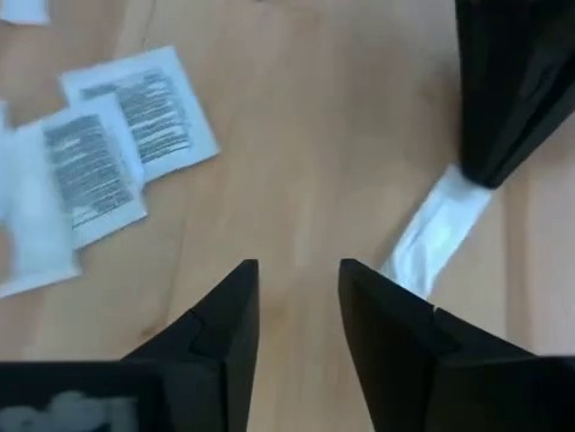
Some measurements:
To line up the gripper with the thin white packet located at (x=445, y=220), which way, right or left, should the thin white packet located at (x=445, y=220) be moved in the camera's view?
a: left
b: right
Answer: a
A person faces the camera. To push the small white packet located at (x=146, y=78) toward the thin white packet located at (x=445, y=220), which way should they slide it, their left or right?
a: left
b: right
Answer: a
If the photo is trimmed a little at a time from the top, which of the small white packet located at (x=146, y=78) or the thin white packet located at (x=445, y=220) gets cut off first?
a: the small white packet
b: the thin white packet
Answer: a
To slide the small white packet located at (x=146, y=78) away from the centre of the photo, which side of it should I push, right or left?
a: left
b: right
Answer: b
